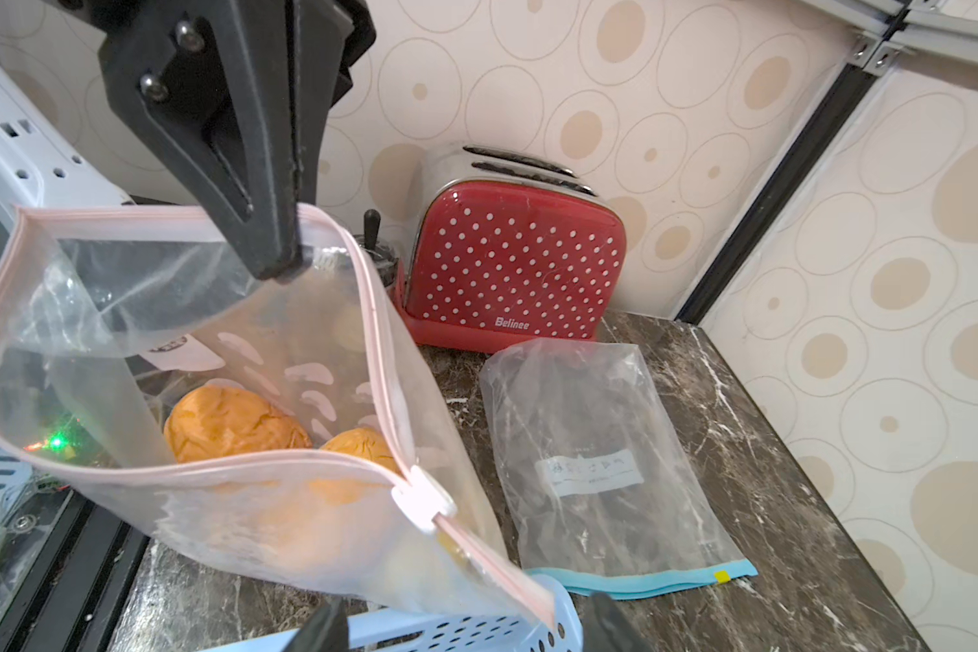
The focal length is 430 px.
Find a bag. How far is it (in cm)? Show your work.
Location: (617, 526)
Opposite edges: (580, 342), (646, 596)
Span in pixels = sqrt((646 - 580)^2 + (596 - 342)^2) = 262 px
Actual span: about 26.4 cm
Depth = focal length * actual span / span in pixels = 430 * 26.4 / 262 = 43.3 cm
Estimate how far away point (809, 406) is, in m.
0.605
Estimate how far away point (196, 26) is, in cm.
12.1
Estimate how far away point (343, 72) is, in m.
0.181
